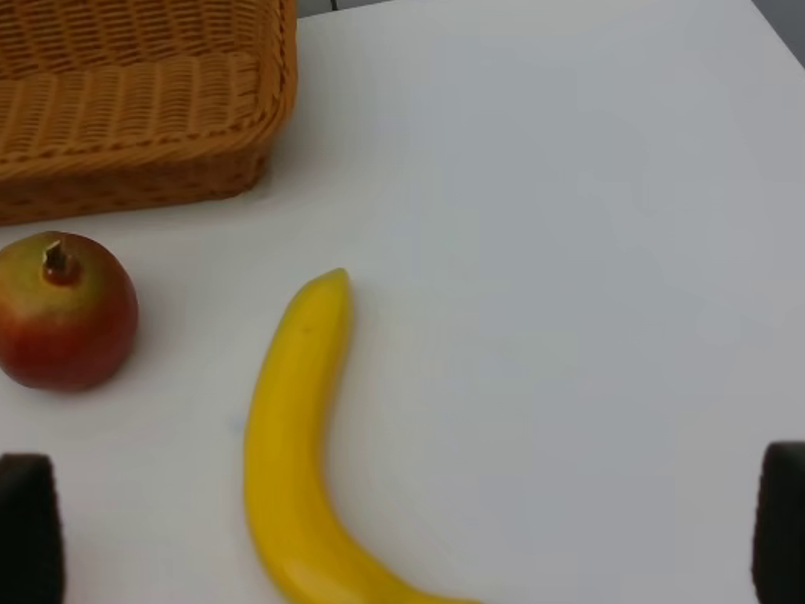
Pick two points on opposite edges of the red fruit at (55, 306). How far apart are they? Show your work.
Actual size ≈ 7.2 cm
Edge pixels: (55, 233), (55, 389)
Size in the image = 389 - 233 = 156 px
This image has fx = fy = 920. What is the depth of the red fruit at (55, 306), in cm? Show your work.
Distance from the camera = focal length × actual size / size in the image = 920 × 7.2 / 156 = 42.5 cm
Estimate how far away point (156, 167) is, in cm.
48.3
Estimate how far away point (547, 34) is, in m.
0.611
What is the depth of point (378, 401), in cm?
43.3
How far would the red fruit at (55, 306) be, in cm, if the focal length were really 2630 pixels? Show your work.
Distance from the camera = focal length × actual size / size in the image = 2630 × 7.2 / 156 = 121.4 cm
